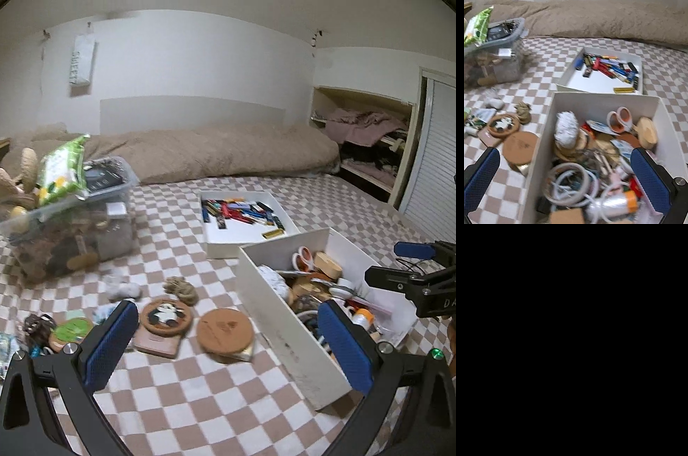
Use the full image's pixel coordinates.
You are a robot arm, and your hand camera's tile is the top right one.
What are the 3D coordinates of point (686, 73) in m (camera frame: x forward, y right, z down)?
(0.602, 0.551, -0.179)

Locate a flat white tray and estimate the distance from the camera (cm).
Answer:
(604, 81), 55.9 cm

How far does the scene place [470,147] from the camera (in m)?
0.359

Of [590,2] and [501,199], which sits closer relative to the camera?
[501,199]

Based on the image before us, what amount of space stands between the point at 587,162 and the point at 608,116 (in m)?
0.122

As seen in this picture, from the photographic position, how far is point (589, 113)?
382mm

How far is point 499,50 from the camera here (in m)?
0.476

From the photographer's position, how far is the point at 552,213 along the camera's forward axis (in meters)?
0.224

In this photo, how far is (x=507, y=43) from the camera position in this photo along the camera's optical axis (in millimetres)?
470

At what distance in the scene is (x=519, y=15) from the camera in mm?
845

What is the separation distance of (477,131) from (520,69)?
330mm

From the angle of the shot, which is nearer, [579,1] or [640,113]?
[640,113]

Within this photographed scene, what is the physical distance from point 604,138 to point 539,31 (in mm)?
827

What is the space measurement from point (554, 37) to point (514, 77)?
460 mm

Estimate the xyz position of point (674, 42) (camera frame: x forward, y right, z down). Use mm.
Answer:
(724, 600, -402)

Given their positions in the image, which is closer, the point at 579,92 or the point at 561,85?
the point at 579,92

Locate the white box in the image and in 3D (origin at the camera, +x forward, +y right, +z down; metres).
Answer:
(539, 157), at (0.251, -0.062, 0.077)

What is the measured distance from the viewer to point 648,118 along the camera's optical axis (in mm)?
378

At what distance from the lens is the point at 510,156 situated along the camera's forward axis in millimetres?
317
